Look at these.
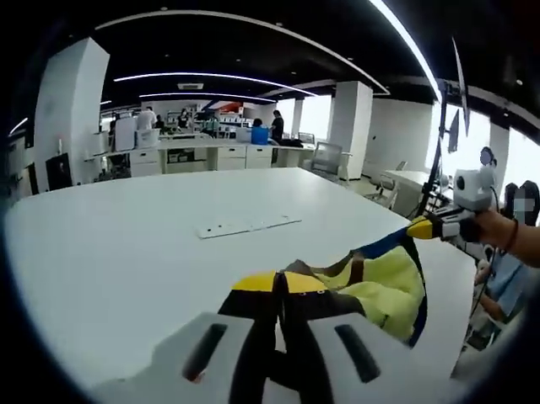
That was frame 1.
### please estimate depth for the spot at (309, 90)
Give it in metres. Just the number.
5.26

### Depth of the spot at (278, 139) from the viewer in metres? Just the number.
2.95

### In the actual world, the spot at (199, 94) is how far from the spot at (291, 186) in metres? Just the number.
6.35

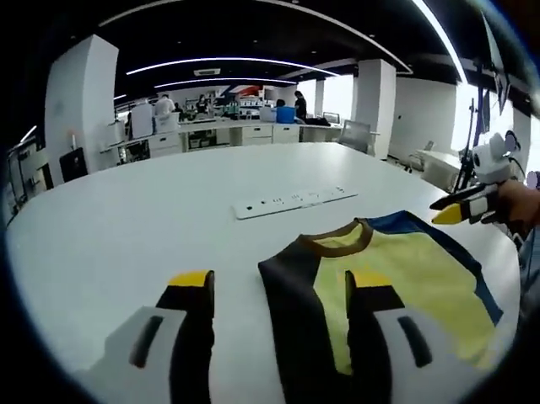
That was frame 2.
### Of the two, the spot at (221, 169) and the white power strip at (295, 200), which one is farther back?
spot at (221, 169)

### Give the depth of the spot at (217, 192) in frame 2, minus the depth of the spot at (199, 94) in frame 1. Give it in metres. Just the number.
-4.74

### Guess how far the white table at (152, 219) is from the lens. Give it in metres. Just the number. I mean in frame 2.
0.30

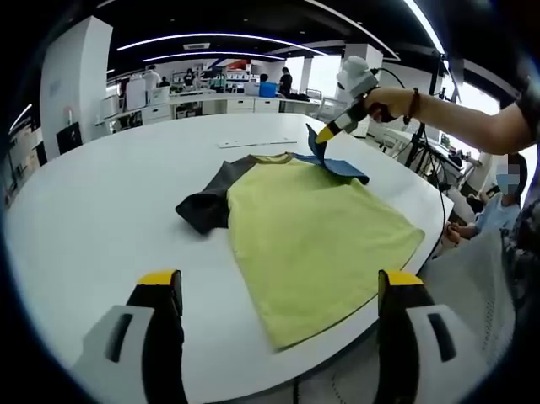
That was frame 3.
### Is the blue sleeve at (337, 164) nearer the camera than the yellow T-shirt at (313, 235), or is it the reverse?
yellow T-shirt

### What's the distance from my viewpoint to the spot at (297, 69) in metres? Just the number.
5.42

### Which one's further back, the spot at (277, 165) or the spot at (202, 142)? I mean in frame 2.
spot at (202, 142)

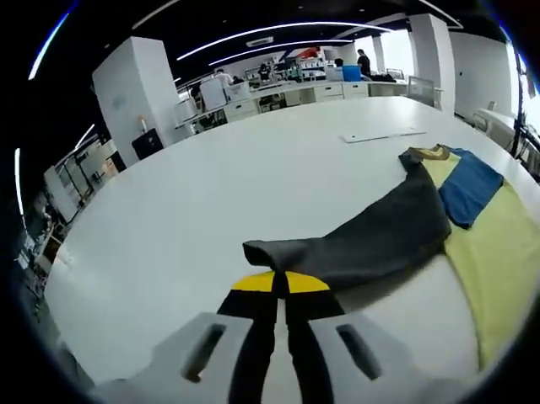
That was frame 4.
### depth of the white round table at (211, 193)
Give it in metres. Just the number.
0.37

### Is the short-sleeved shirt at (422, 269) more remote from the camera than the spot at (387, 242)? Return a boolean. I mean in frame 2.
false

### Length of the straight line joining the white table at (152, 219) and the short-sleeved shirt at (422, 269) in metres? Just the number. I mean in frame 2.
0.49

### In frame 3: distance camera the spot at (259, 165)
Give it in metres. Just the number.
0.47

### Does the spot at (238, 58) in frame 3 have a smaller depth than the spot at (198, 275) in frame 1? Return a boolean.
false

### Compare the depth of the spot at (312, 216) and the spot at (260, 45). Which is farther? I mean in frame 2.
spot at (260, 45)

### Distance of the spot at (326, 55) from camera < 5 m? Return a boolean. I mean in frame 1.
true

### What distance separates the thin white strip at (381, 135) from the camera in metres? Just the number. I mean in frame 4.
0.42

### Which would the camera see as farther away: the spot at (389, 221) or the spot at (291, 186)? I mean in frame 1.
spot at (291, 186)

